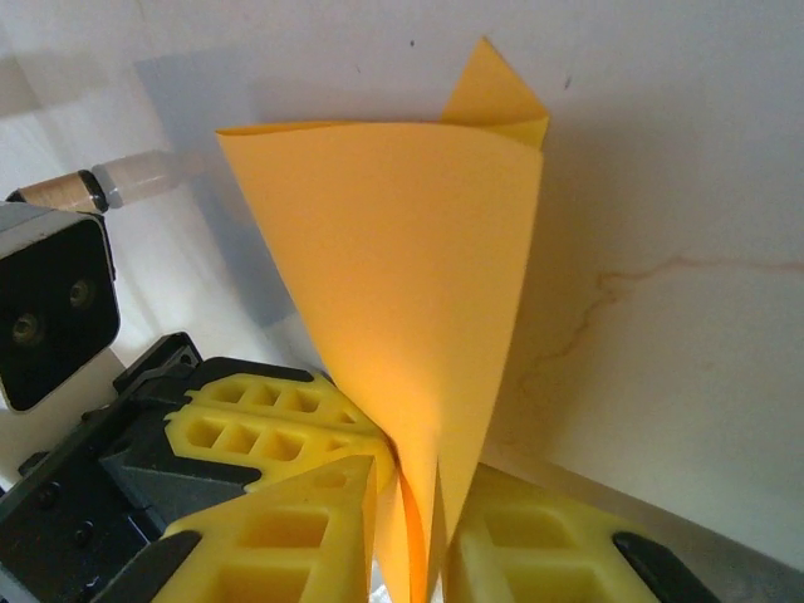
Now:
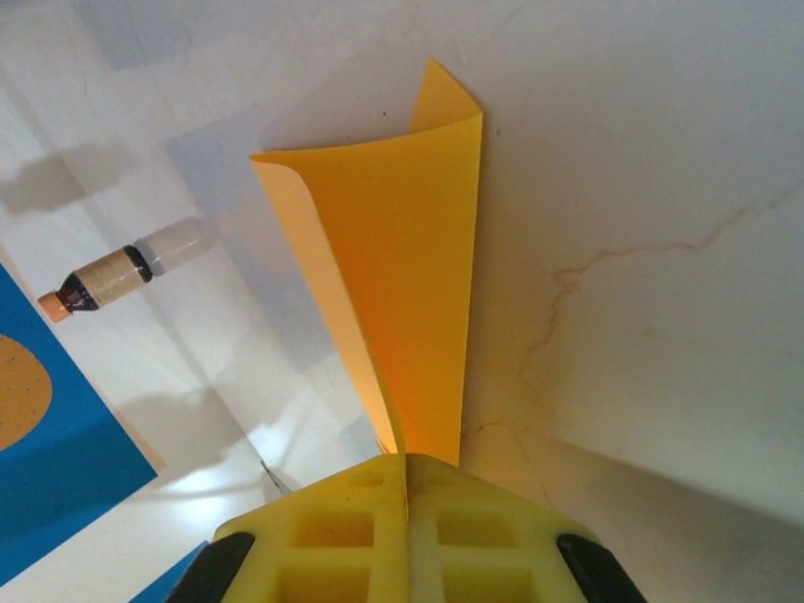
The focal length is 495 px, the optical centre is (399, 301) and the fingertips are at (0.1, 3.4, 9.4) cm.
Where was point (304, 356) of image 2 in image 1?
[263, 313]
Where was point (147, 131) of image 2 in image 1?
[118, 46]
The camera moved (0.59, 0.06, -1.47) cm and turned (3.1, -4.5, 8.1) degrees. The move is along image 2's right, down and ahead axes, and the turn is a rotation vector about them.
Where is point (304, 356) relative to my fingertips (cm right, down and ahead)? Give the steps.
Same point in image 1: (263, 313)
Lens distortion: small
Without the rotation = (263, 313) rotated by (-3.1, 4.5, -8.1) degrees = (308, 355)
Disparity in x = 308 - 304 = 4 px, too small to triangulate
Depth by eye ≈ 22.2 cm
Right of the camera = (x - centre x) · depth / focal length = (304 - 399) · 22.2 / 495 = -4.3 cm
Down from the camera = (y - centre y) · depth / focal length = (356 - 301) · 22.2 / 495 = 2.5 cm
From the fingertips = (right, down, depth) - fingertips = (-4.3, 2.5, 22.2) - (0.1, 3.4, 9.4) = (-4.4, -0.9, 12.8) cm
Between the fingers? no
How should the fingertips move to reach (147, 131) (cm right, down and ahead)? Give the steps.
Same point in image 1: (118, 46)
Lens distortion: small
Without the rotation = (118, 46) rotated by (-3.1, 4.5, -8.1) degrees = (144, 125)
Disparity in y = 125 - 131 = -6 px, too small to triangulate
Depth by eye ≈ 21.9 cm
Right of the camera ≈ -11.3 cm
Down from the camera ≈ -7.6 cm
From the fingertips = (right, down, depth) - fingertips = (-11.3, -7.6, 21.9) - (0.1, 3.4, 9.4) = (-11.4, -11.0, 12.5) cm
Between the fingers? no
